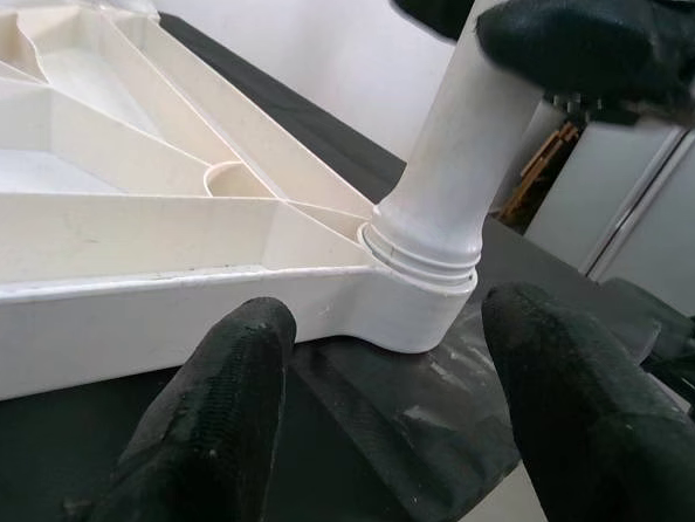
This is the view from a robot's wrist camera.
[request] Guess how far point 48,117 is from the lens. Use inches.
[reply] Somewhere near 9.9 in.
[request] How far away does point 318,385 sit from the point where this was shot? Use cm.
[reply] 18.7 cm or so.
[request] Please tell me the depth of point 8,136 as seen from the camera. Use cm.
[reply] Depth: 24.3 cm.
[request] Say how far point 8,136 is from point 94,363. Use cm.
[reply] It comes to 16.5 cm.
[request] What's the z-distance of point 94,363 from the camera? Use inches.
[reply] The depth is 5.7 in.
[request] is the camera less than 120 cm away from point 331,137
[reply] yes
